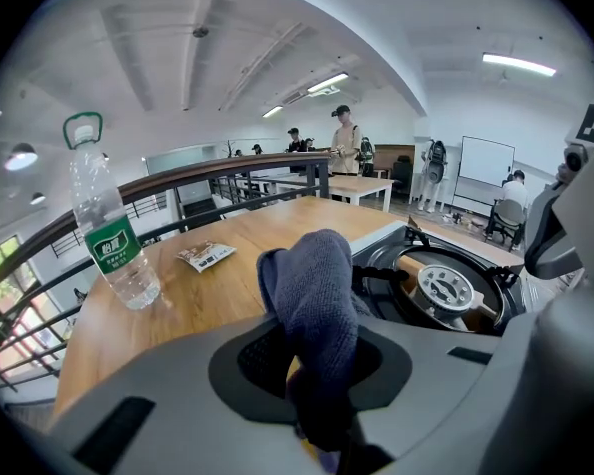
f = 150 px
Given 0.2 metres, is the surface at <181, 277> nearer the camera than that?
No
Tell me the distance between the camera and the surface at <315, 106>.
3.92 metres
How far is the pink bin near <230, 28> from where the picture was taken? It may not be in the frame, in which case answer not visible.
not visible
